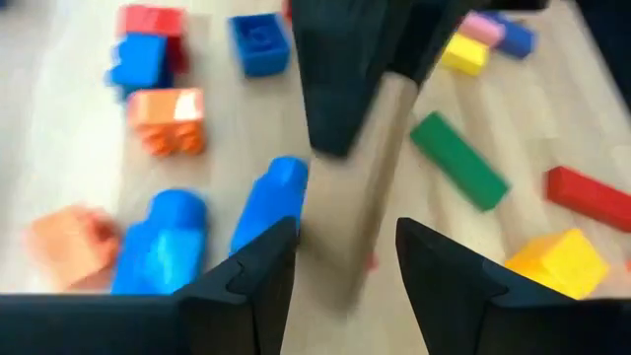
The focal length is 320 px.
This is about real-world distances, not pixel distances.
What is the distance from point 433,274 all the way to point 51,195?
187 mm

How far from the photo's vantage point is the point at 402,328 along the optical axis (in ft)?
0.60

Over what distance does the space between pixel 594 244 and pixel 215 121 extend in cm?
28.5

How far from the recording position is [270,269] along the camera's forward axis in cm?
7.0

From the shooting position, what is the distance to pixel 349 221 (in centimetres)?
9.7

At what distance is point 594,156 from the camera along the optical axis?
268mm

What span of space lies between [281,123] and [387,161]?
12.6 cm

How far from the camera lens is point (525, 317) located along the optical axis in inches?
1.95

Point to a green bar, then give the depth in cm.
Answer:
[458, 160], 21.5 cm

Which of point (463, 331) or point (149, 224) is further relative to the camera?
point (149, 224)

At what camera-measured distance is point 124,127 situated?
18.4 centimetres

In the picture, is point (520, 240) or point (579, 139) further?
point (579, 139)

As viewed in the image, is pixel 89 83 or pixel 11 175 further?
pixel 89 83

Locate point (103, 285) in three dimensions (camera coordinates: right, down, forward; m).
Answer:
(-0.098, 0.048, 0.144)

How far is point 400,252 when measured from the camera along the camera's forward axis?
0.335ft

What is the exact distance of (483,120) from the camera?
0.25m

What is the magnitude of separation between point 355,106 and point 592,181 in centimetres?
24.7

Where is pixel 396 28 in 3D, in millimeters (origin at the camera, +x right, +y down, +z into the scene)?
(20, -39, 82)
